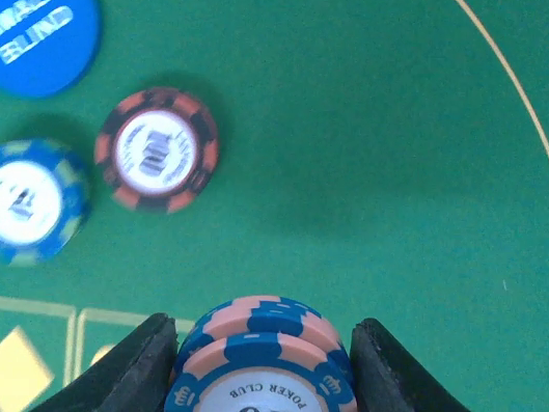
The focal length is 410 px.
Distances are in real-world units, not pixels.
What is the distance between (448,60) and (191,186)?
0.098 meters

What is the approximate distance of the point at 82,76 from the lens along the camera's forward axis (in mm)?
139

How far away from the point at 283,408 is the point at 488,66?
0.128 metres

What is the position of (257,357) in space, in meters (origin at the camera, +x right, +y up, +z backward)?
(-0.003, -0.029, -0.078)

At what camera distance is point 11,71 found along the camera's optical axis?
0.444ft

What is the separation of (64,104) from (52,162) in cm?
2.4

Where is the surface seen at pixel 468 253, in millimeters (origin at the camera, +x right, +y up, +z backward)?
(69, -17, -147)

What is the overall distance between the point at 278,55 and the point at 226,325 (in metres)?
0.096

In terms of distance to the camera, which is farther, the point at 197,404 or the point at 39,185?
the point at 39,185

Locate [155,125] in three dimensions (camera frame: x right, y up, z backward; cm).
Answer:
(-3.9, 2.7, -13.1)

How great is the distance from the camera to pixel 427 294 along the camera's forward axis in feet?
0.486

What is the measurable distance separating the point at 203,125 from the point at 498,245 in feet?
0.366

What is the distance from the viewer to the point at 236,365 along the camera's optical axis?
0.258 ft

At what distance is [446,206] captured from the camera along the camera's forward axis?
0.475ft

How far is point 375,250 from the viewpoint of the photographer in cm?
14.6

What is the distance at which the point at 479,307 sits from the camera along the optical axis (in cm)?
14.9

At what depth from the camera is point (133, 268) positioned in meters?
0.147

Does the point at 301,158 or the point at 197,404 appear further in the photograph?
the point at 301,158

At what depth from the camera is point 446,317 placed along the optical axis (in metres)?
0.149

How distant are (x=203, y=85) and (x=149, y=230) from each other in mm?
55

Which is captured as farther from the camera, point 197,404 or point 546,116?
point 546,116
